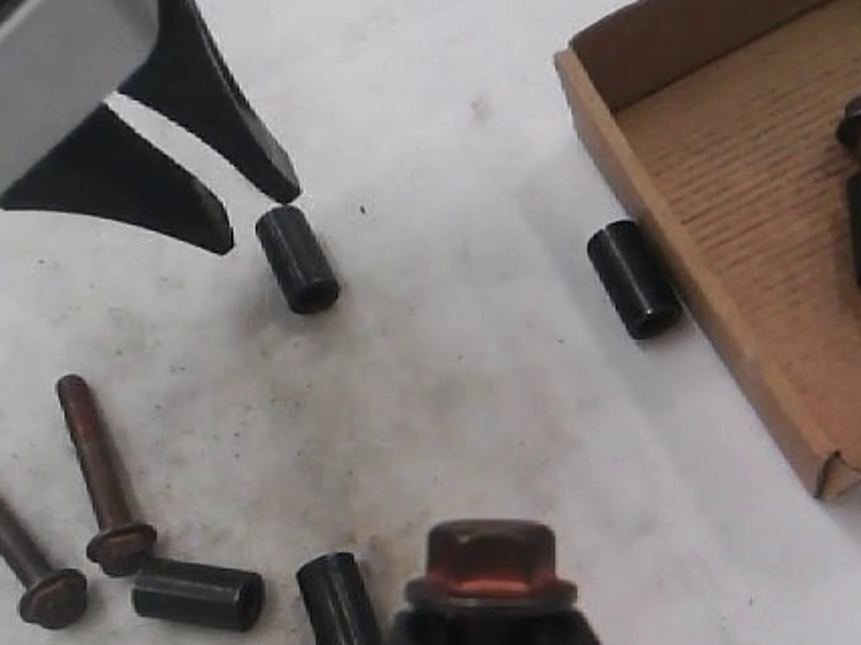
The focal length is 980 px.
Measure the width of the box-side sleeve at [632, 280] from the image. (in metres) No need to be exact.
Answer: 0.02 metres
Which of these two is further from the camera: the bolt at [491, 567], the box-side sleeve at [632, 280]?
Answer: the box-side sleeve
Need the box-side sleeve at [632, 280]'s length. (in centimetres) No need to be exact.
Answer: 4 centimetres
